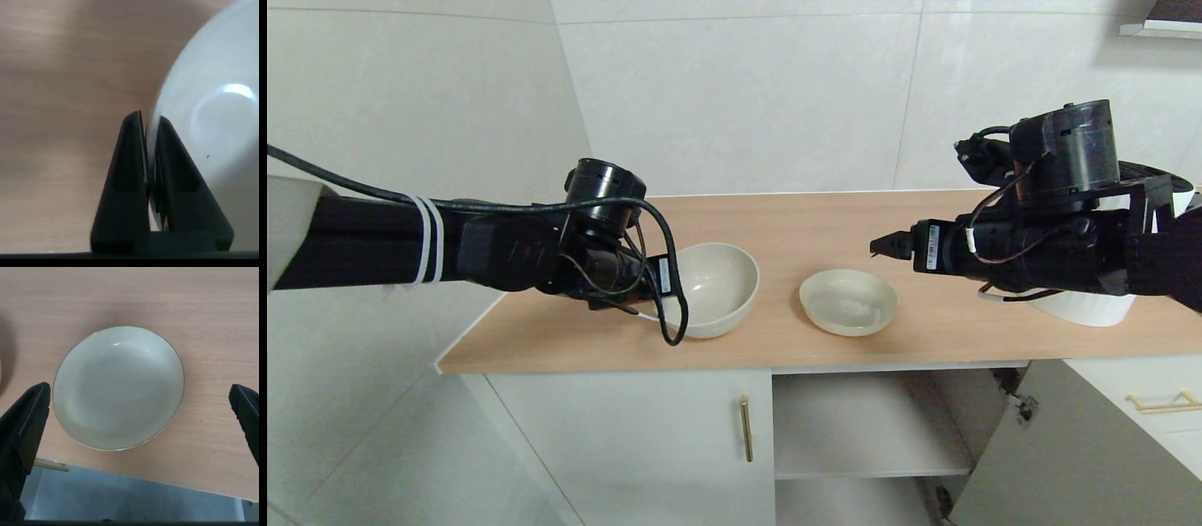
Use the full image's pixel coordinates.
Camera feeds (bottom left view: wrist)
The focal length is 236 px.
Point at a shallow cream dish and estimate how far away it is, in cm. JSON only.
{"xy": [119, 387], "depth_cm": 27.3}
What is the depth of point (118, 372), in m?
0.28
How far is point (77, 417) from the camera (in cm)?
26.5
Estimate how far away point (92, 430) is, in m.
0.26
